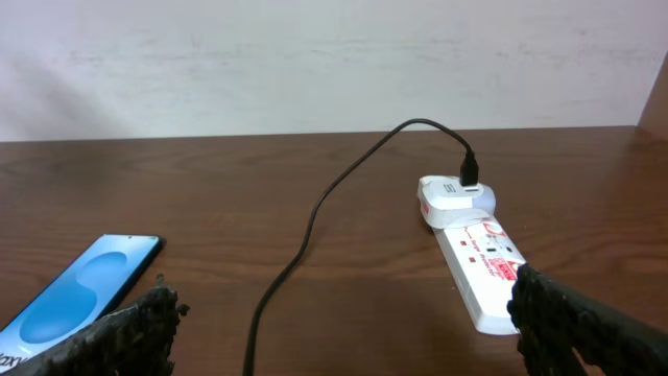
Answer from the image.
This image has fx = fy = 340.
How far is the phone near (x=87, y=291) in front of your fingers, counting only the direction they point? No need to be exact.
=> Around 6 inches
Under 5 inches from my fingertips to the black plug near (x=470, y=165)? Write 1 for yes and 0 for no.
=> 0
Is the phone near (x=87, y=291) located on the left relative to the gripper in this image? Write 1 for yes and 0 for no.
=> 1
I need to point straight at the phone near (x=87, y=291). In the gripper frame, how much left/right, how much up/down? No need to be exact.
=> Left: 9 inches / down: 6 inches
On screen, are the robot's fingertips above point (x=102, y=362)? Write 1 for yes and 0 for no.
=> 1
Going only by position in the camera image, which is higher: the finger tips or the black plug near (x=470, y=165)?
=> The black plug near (x=470, y=165)
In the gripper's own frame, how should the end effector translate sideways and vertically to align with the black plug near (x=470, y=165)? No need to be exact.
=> Right: 5 inches / down: 2 inches
